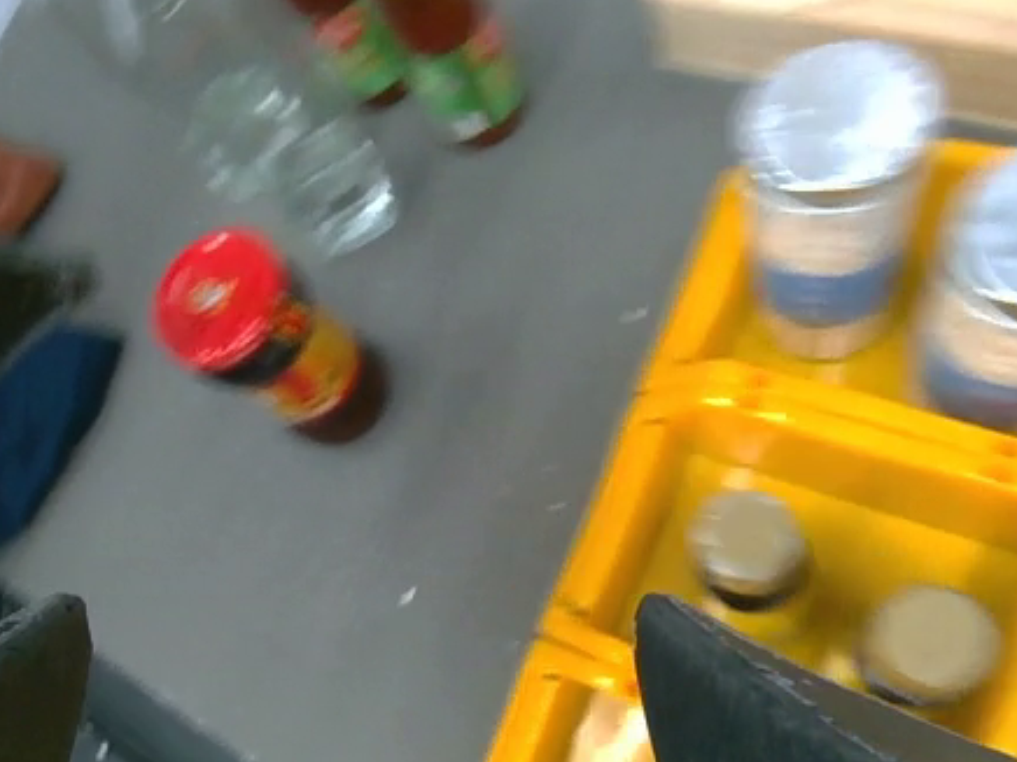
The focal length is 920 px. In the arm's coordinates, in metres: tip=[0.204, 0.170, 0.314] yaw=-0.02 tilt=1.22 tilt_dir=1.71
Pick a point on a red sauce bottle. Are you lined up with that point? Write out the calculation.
Red sauce bottle: pixel (465, 75)
Where the gripper would land if lowered vertically: (620, 725)
Error right in the picture ≈ -0.045 m
Error up in the picture ≈ 0.324 m
Picture right, in the arm's axes = (cos(yaw), sin(yaw)) = (cos(-0.02), sin(-0.02)) = (1.000, -0.020)
Picture up, in the arm's axes = (-sin(yaw), cos(yaw)) = (0.020, 1.000)
Move = error right × picture right + error up × picture up = -0.045 × (1.000, -0.020) + 0.324 × (0.020, 1.000) = (-0.039, 0.325) m
Target = tip + move = (0.204, 0.170) + (-0.039, 0.325) = (0.165, 0.495) m
Length of the move = √((-0.039)² + 0.325²) = 0.327 m
Lined up (within 0.02 m)? 0.327 ≥ 0.02, so no
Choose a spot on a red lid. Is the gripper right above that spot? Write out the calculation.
Red lid: pixel (222, 290)
Where the gripper would land if lowered vertically: (620, 725)
Error right in the picture ≈ -0.140 m
Error up in the picture ≈ 0.180 m
Picture right, in the arm's axes = (cos(yaw), sin(yaw)) = (cos(-0.02), sin(-0.02)) = (1.000, -0.020)
Picture up, in the arm's axes = (-sin(yaw), cos(yaw)) = (0.020, 1.000)
Move = error right × picture right + error up × picture up = -0.140 × (1.000, -0.020) + 0.180 × (0.020, 1.000) = (-0.136, 0.183) m
Target = tip + move = (0.204, 0.170) + (-0.136, 0.183) = (0.068, 0.353) m
Length of the move = √((-0.136)² + 0.183²) = 0.228 m
Lined up (within 0.02 m)? 0.228 ≥ 0.02, so no
